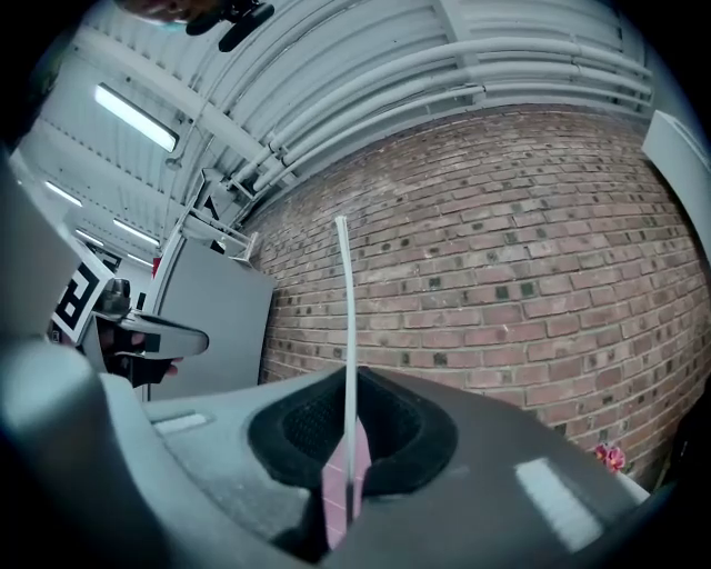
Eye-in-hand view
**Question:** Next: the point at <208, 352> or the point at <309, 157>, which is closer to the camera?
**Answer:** point at <208, 352>

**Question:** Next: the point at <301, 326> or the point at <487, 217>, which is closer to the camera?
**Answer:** point at <487, 217>

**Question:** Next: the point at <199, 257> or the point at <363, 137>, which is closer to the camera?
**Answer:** point at <199, 257>

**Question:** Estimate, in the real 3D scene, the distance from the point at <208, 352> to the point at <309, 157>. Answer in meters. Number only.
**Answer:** 1.408

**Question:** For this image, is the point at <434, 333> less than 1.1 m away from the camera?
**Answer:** yep

